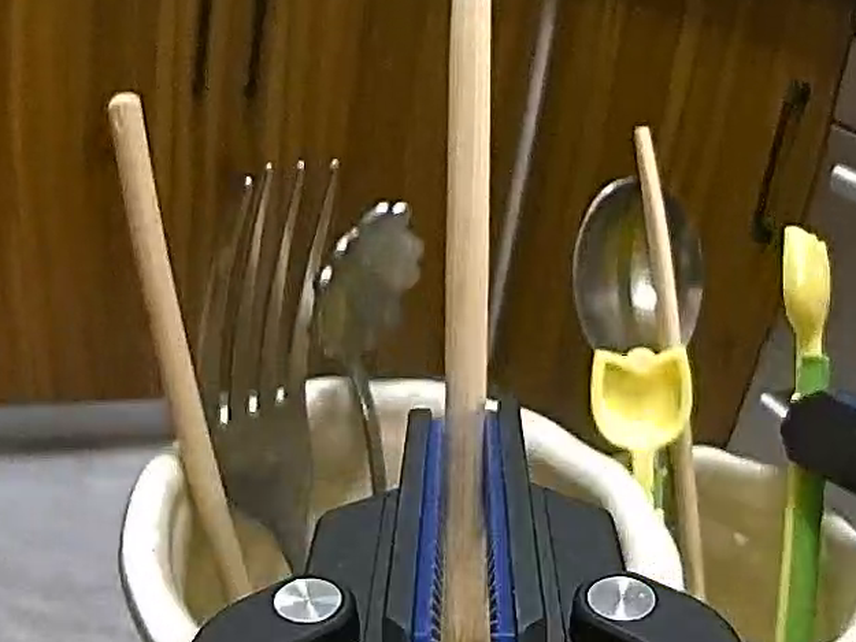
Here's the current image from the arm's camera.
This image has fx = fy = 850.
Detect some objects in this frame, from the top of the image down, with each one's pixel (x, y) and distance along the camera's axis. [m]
1. metal spoon: [369, 274], 0.143 m
2. metal spoon: [614, 290], 0.207 m
3. metal fork: [252, 356], 0.132 m
4. yellow green plastic utensil: [641, 399], 0.201 m

